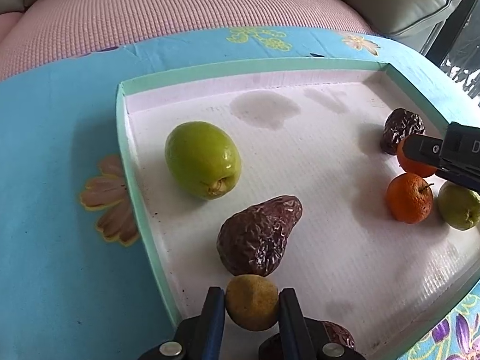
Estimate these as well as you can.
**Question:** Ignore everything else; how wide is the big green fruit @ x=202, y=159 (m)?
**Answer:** 0.038 metres

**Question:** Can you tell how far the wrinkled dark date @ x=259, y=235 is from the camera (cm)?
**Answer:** 13.0 centimetres

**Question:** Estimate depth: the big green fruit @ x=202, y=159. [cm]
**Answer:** 14.2 centimetres

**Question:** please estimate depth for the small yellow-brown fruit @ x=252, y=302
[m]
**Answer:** 0.112 metres

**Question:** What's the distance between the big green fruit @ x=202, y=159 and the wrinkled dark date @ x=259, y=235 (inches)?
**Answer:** 1.9 inches

